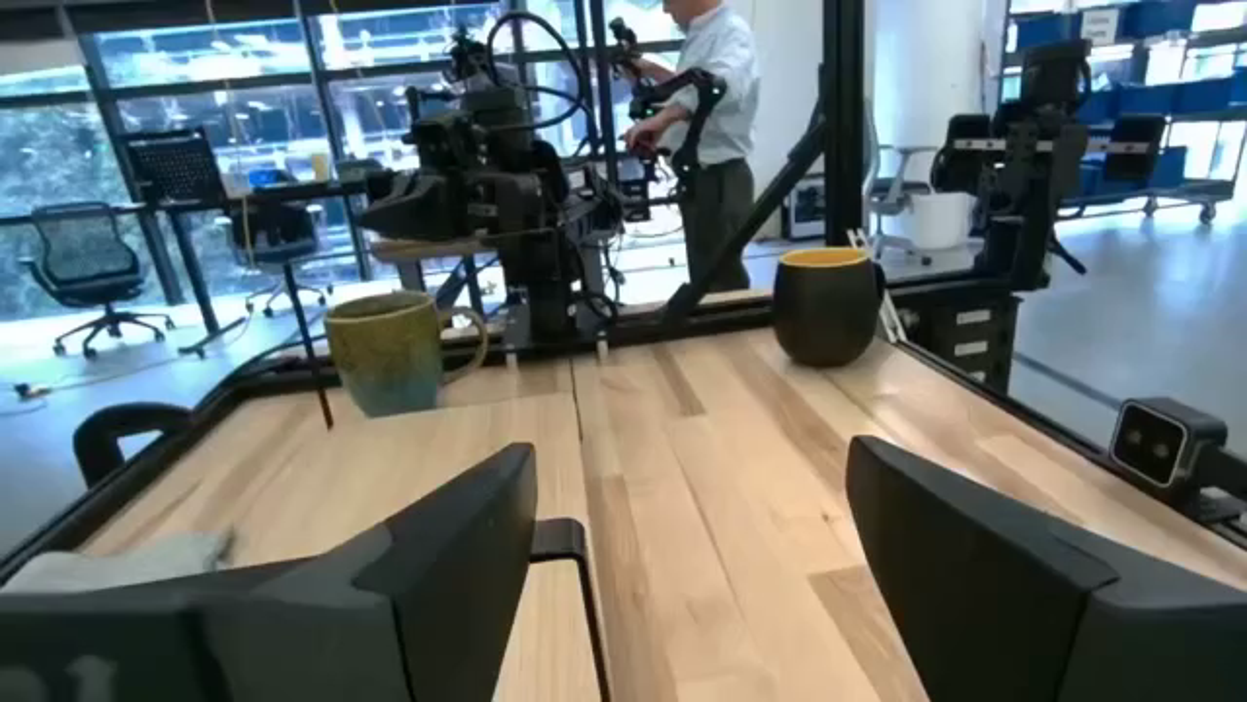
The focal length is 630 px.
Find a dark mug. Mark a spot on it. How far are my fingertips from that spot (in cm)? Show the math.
Where the fingertips would meet: pixel (687, 467), depth ≈ 11.0 cm
Dark mug: pixel (829, 279), depth ≈ 62.5 cm
Forward = object depth - fingertip depth = 62.5 - 11.0 = 51.5 cm
Right of the fingertips ≈ 18.8 cm
Down from the fingertips ≈ -9.6 cm
Total distance = sqrt(forward^2 + right^2 + down^2) = sqrt(51.5^2 + 18.8^2 + (-9.6)^2) = 55.7 cm
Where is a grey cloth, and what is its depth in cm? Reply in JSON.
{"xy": [184, 556], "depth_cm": 40.5}
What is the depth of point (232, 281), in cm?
403.3
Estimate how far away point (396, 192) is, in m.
0.57
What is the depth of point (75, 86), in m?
3.69
